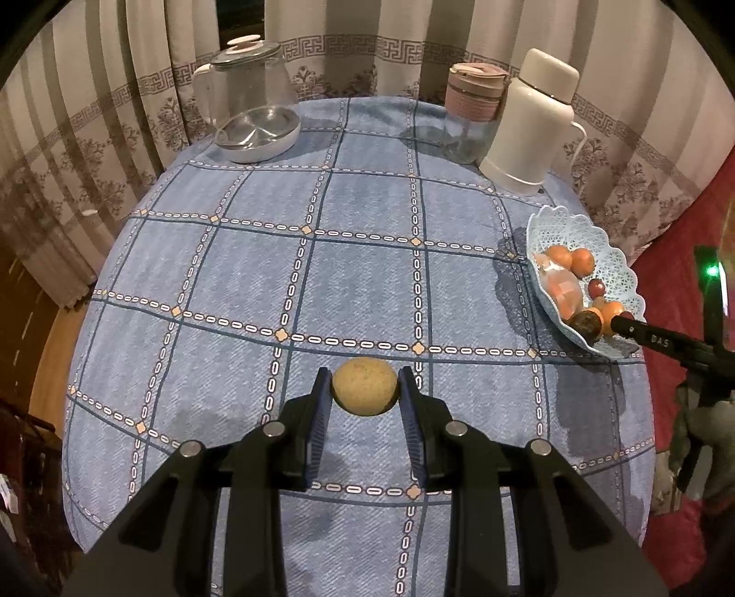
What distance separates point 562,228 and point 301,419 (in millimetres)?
406

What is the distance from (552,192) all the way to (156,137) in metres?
0.869

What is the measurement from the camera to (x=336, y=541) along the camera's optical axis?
6.43 inches

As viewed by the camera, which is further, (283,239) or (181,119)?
(181,119)

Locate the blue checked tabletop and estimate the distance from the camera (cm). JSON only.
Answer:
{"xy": [257, 276], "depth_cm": 28.4}

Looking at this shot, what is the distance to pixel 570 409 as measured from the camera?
22.6cm

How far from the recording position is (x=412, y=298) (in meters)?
0.284

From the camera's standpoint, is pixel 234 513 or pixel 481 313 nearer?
pixel 234 513

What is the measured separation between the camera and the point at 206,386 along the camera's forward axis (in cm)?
22.2

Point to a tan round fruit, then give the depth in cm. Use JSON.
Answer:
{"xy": [364, 387], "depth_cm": 11.2}

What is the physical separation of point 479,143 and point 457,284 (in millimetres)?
291

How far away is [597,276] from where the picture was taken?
309mm

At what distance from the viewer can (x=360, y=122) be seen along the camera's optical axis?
1.479 feet

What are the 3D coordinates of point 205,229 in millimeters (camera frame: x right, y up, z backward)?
(-200, 91, -305)

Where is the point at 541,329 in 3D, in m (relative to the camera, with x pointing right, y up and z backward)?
(0.198, -0.030, -0.273)

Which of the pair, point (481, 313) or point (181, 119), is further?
point (181, 119)

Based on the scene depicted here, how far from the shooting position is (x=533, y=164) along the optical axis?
0.349 m

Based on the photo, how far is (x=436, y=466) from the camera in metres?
0.067

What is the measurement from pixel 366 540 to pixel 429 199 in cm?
38.6
